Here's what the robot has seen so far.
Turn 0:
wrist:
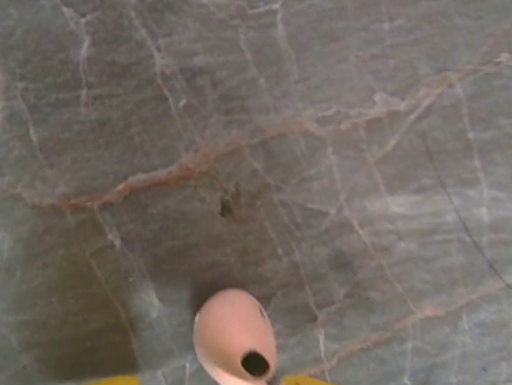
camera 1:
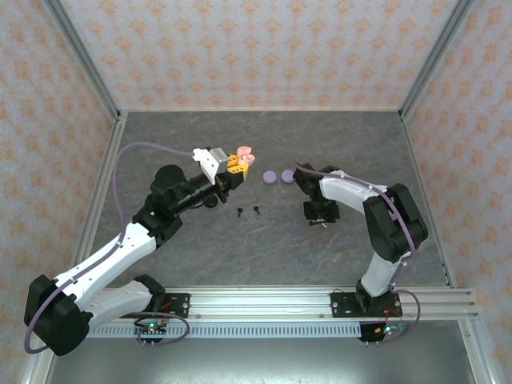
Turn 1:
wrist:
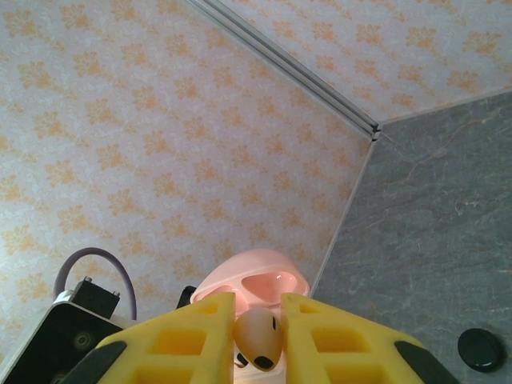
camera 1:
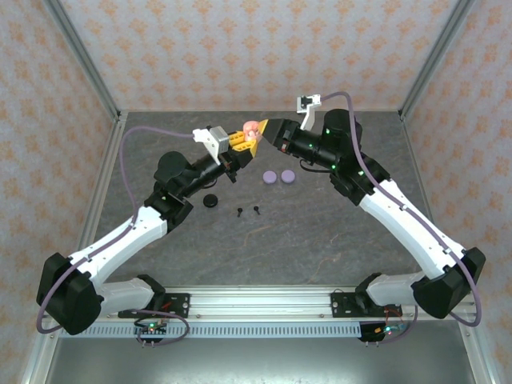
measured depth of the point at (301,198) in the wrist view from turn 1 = 32.0 inches
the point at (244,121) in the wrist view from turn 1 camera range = 29.8 inches
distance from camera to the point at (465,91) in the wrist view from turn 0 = 3.6 inches
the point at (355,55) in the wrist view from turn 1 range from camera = 26.4 inches
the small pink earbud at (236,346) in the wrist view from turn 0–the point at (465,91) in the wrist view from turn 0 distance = 2.3 inches
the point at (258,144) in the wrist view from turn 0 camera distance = 3.4 inches
